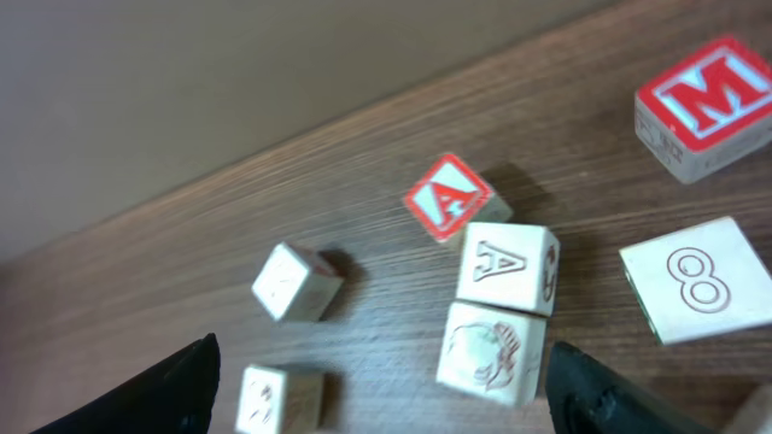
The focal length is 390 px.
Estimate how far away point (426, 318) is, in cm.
18.6
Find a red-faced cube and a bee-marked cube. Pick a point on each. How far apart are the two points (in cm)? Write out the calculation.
Red-faced cube: at (703, 106), depth ≈ 12.2 cm
Bee-marked cube: at (489, 368), depth ≈ 13.6 cm
Gap across the image ≈ 10.8 cm
Depth gap = 13.6 - 12.2 = 1.4 cm
Total distance = sqrt(gap across the image^2 + depth gap^2) = sqrt(10.8^2 + 1.4^2) = 10.9 cm
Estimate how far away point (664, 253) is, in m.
0.119
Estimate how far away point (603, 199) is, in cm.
15.8
